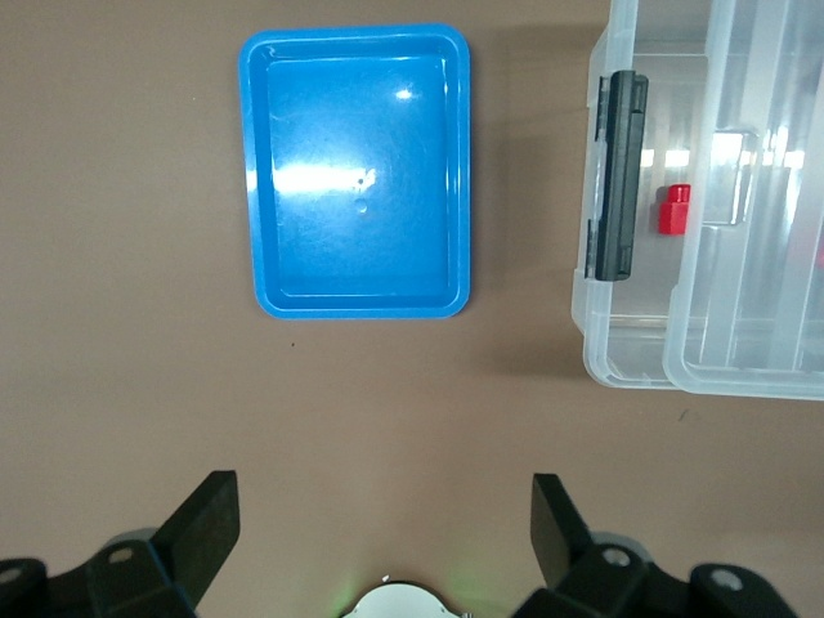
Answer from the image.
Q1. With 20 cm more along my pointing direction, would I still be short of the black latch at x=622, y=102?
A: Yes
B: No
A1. A

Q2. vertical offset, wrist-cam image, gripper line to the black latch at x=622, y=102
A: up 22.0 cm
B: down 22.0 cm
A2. A

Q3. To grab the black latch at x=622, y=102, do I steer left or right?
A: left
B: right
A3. B

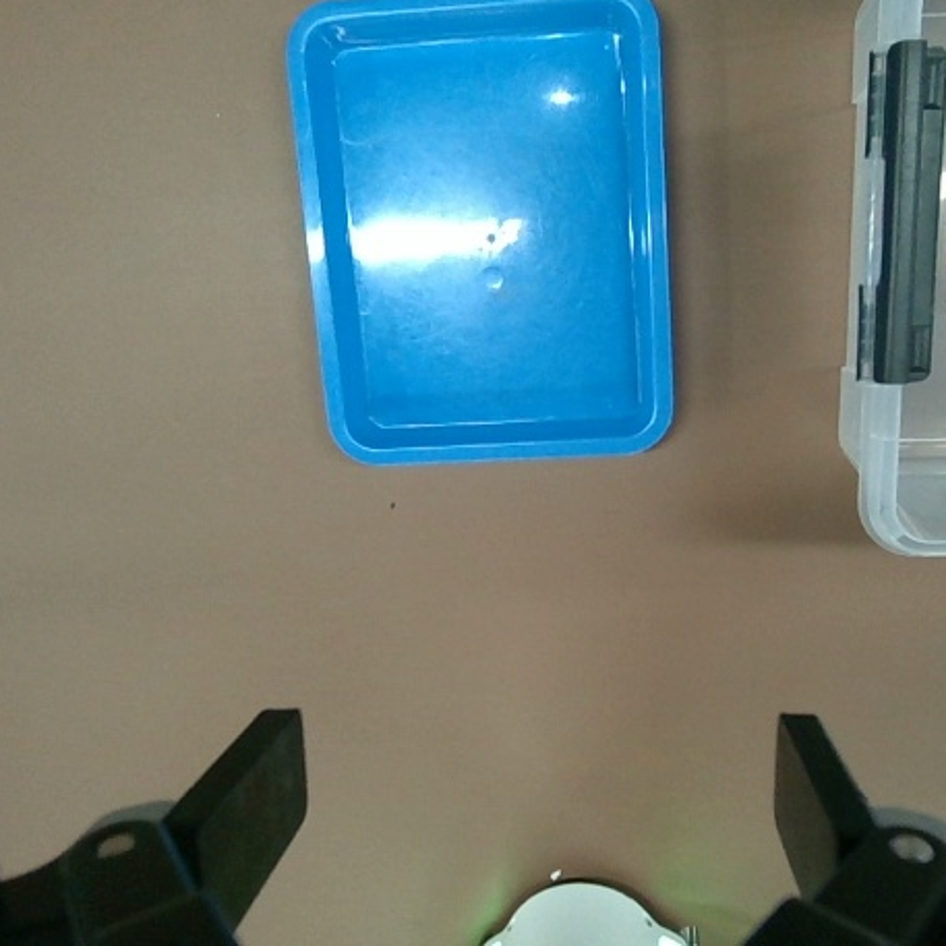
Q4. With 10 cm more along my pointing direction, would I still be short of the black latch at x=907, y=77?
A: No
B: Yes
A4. B

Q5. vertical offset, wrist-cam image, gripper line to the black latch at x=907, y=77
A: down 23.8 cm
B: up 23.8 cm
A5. B

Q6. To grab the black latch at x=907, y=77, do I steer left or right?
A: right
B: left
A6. A

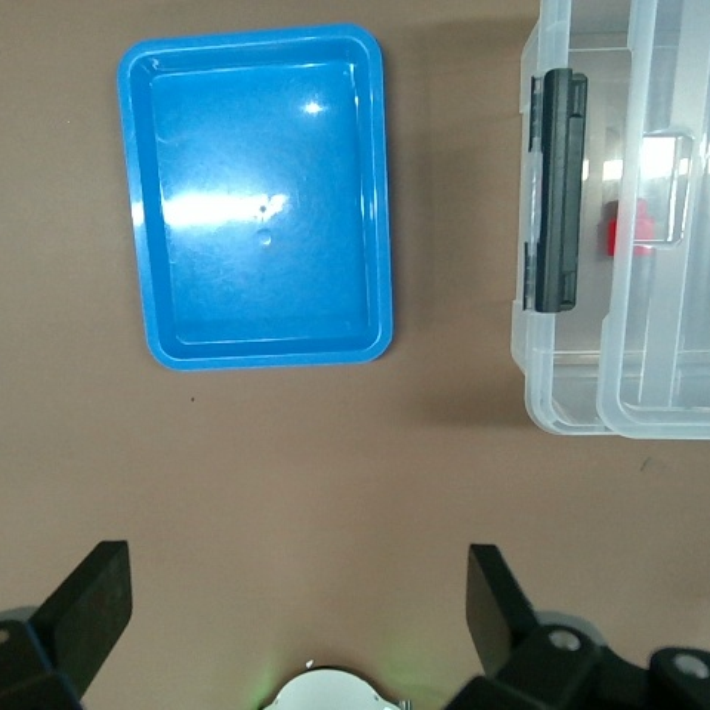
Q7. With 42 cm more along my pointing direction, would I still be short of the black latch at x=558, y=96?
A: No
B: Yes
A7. A

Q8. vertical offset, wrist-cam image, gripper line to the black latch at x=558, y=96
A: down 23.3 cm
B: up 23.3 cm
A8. B

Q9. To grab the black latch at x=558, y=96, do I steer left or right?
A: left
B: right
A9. B

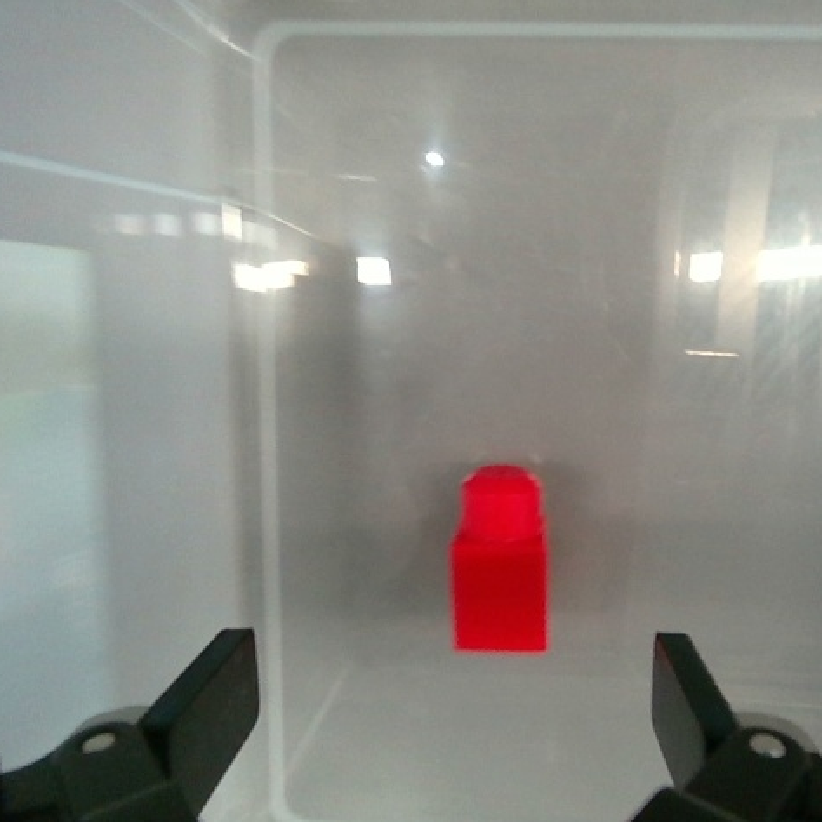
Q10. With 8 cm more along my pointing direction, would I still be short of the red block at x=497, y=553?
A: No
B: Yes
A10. A

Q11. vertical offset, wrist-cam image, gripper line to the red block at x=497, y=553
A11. Up 1.5 cm.

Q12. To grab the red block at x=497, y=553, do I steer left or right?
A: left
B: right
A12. B

